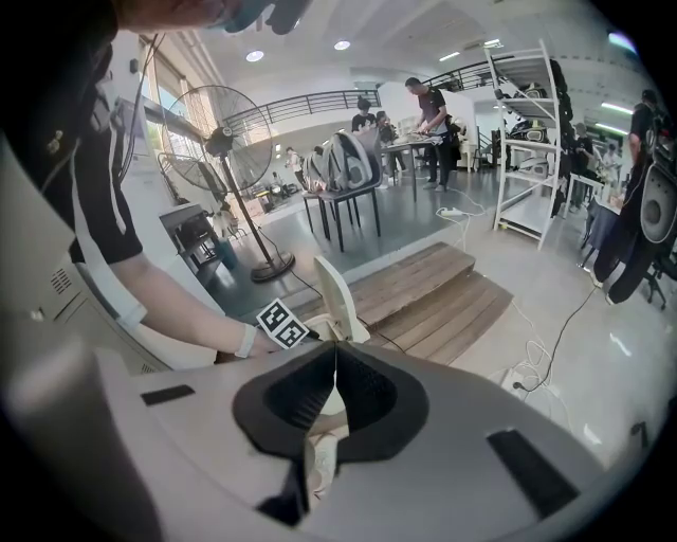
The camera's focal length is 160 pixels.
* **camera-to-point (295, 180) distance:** 4.68 meters
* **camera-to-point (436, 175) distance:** 2.00 meters
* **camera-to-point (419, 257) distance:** 1.11 meters
